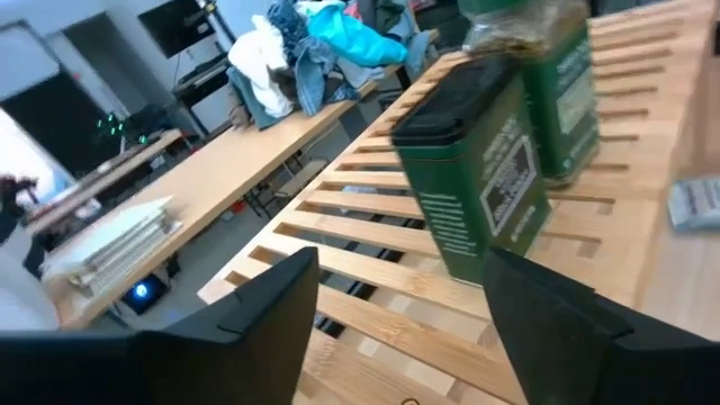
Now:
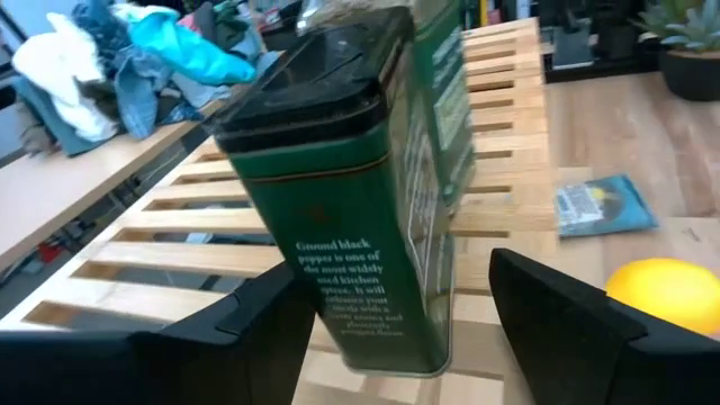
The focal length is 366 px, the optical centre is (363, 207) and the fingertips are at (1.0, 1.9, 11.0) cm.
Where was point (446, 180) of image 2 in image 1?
[563, 157]
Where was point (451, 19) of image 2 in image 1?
[578, 37]
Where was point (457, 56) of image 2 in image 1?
[583, 63]
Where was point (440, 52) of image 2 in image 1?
[565, 63]
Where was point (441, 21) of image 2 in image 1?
[569, 41]
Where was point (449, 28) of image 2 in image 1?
[575, 45]
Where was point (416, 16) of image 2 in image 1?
[546, 43]
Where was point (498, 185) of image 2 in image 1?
[619, 163]
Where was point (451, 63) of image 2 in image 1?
[576, 70]
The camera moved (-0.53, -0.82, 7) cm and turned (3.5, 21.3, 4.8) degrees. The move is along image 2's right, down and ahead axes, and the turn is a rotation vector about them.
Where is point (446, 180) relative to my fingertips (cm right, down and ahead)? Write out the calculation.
Same point in image 1: (563, 157)
Lens distortion: small, but there's too little parallax to triangulate reliably
Depth by eye ≈ 14.1 cm
Right of the camera = (x - centre x) · depth / focal length = (446 - 363) · 14.1 / 366 = 3.2 cm
Down from the camera = (y - centre y) · depth / focal length = (180 - 207) · 14.1 / 366 = -1.0 cm
From the fingertips = (right, down, depth) - fingertips = (3.2, -1.0, 14.1) - (1.0, 1.9, 11.0) = (2.2, -2.9, 3.1) cm
Is that point where the fingertips would close? no
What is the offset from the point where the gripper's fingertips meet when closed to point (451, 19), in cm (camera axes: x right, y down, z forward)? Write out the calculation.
Same point in image 1: (578, 37)
Lens distortion: small
Without the rotation = (578, 37) rotated by (-3.5, -21.3, -4.8) degrees = (408, 72)
Parallax in y = 72 - 19 = 53 px
Pixels from centre = 72 - 207 = -135 px
Depth = (focal length · move down - pixels from centre · move ahead) / parallax = (366 · (-0.82) - (-135) · 7) / 53 = (-300.12 - (-945)) / 53 = 644.88 / 53 = 12.2 cm
Right of the camera = (x - centre x) · depth / focal length = (451 - 363) · 12.2 / 366 = 2.9 cm
Down from the camera = (y - centre y) · depth / focal length = (19 - 207) · 12.2 / 366 = -6.3 cm
From the fingertips = (right, down, depth) - fingertips = (2.9, -6.3, 12.2) - (1.0, 1.9, 11.0) = (1.9, -8.2, 1.2) cm
Is that point where the fingertips would close? no
